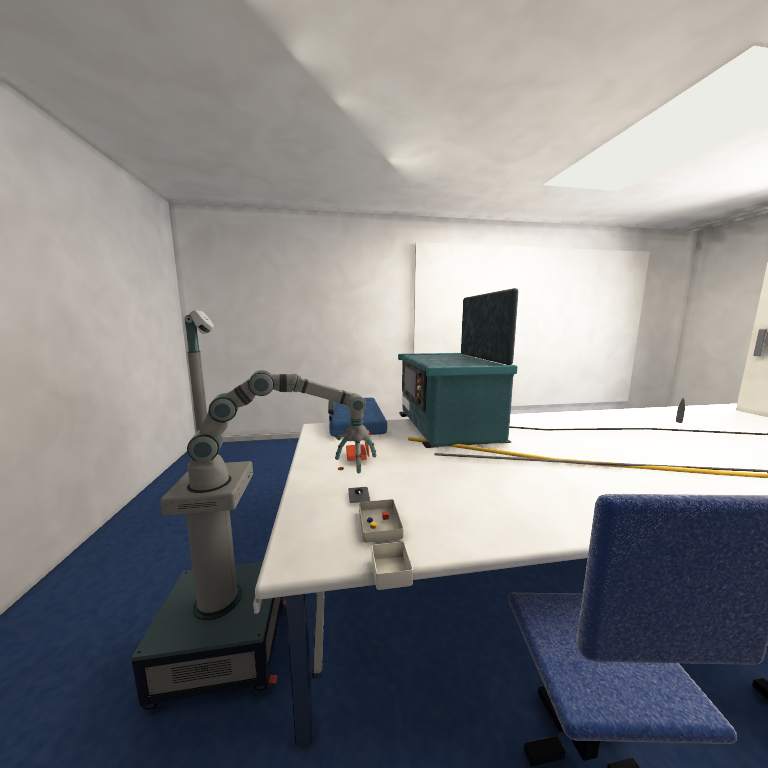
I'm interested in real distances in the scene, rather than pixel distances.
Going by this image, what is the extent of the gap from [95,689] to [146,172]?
3848mm

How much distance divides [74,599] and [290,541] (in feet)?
5.632

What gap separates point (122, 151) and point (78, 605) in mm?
3337

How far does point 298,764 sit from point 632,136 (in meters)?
4.146

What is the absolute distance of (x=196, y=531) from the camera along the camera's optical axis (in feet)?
4.458

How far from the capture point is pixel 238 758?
3.914 feet

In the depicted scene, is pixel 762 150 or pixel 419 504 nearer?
pixel 419 504

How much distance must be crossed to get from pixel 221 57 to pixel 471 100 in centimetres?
147.2

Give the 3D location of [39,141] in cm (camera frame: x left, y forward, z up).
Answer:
(227.5, 210.8, 160.2)

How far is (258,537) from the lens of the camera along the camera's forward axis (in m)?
2.423

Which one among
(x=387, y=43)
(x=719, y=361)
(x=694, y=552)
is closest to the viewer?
(x=694, y=552)

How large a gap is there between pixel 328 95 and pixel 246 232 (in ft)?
7.835

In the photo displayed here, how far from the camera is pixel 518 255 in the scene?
4.474 meters

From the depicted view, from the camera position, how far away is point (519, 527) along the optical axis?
1.334 m

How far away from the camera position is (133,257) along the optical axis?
3.076 m

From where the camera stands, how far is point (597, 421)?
2772 millimetres

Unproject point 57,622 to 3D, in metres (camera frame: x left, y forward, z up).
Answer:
(1.775, 1.735, -1.297)

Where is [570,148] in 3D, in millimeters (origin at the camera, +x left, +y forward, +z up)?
(-1523, 2606, 1923)

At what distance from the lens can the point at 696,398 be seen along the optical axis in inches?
197.75

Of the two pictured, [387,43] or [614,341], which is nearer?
[387,43]

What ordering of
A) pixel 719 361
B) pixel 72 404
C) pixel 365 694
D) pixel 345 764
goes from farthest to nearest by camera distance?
pixel 719 361 → pixel 72 404 → pixel 365 694 → pixel 345 764

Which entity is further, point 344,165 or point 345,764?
point 344,165

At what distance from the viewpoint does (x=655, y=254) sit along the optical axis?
4889 millimetres
